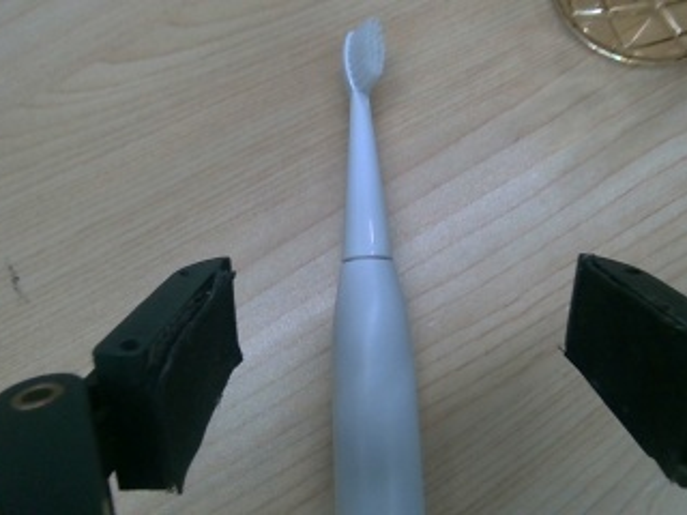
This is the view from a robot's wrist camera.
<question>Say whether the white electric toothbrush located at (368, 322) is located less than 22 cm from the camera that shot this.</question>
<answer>yes</answer>
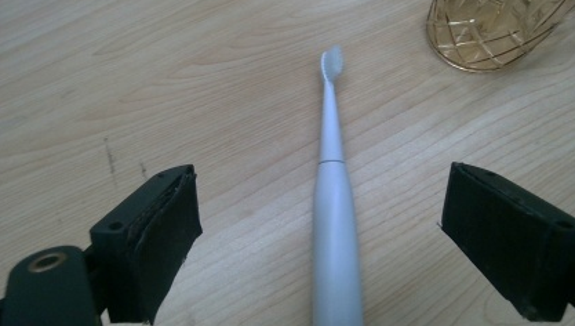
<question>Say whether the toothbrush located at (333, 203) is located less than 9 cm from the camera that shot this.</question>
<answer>no</answer>
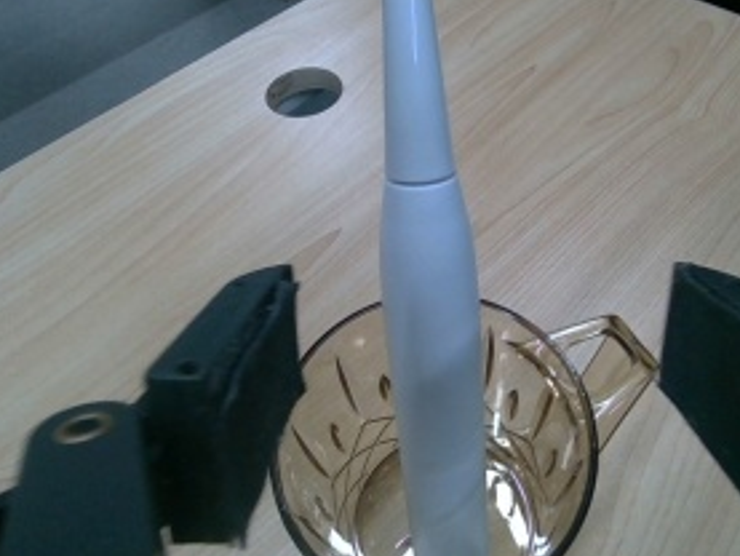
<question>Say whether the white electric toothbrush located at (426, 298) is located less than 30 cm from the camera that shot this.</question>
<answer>yes</answer>
